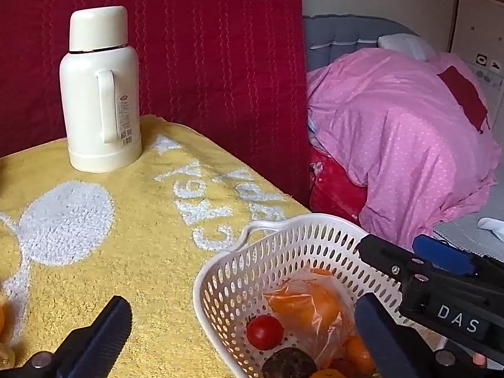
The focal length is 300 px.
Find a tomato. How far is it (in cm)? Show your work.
Location: (265, 331)
Edges: (249, 341), (281, 322)
Size in pixels = √((281 − 249)² + (341 − 322)²) = 37 px
Real size ≈ 2.9 cm
Depth = focal length × real size ÷ size in pixels = 300 × 2.9 ÷ 37 = 23.5 cm
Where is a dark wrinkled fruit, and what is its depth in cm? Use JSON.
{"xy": [288, 371], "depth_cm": 19.0}
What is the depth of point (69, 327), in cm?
21.5
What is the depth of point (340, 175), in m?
1.223
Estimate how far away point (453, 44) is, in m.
2.464
